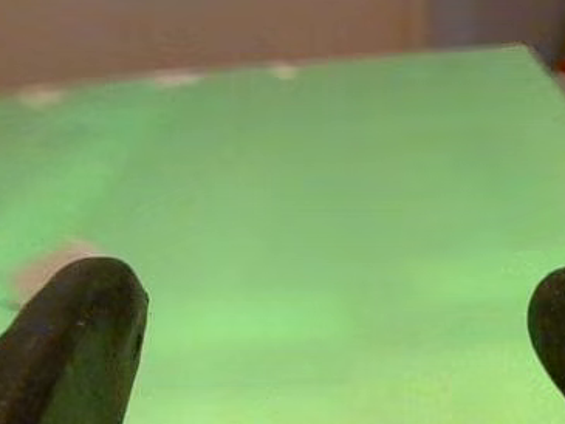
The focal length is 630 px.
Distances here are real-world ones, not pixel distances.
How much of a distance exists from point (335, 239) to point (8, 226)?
21.9 centimetres

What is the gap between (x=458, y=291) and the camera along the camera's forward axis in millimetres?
316

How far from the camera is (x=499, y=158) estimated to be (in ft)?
1.40

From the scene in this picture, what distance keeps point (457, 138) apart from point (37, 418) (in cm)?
42.7

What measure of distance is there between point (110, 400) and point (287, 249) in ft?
0.91

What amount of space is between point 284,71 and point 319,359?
384 mm

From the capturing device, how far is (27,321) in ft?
0.25

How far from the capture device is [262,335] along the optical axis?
304 millimetres

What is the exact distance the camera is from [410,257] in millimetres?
344

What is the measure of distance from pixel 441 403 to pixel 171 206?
0.23 meters

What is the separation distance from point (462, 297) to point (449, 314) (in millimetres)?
15

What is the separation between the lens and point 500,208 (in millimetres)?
377

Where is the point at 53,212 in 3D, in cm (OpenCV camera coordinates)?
(-15.5, 0.1, 42.7)

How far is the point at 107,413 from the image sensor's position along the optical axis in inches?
3.28

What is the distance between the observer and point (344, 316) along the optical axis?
30.9 centimetres

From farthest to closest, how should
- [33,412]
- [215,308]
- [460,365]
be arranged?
[215,308] > [460,365] > [33,412]

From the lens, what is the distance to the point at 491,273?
1.071 ft

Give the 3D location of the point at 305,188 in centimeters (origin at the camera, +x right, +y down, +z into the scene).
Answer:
(1.6, -1.5, 41.8)

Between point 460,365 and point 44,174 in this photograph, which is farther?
point 44,174

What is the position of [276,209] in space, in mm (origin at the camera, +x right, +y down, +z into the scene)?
(-4, -1, 399)

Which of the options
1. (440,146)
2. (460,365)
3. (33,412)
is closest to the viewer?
(33,412)

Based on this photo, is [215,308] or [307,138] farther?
[307,138]
